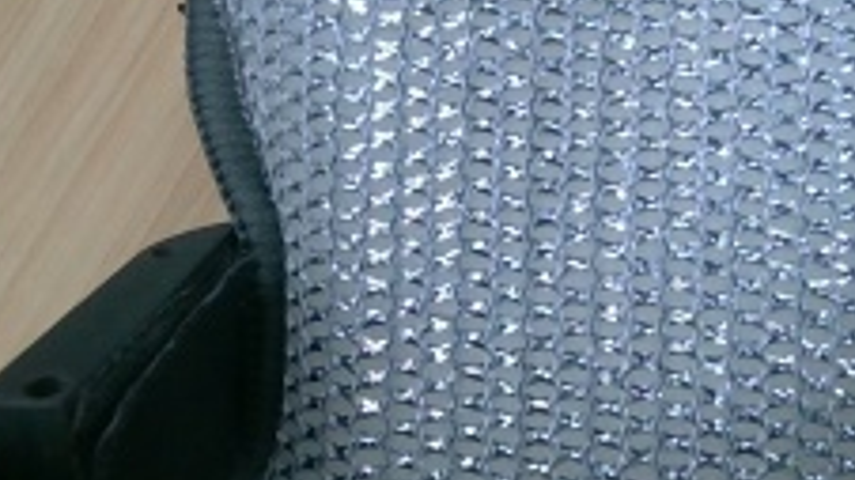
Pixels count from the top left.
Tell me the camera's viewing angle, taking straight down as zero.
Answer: 24 degrees.
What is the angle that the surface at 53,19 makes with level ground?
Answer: 0 degrees.
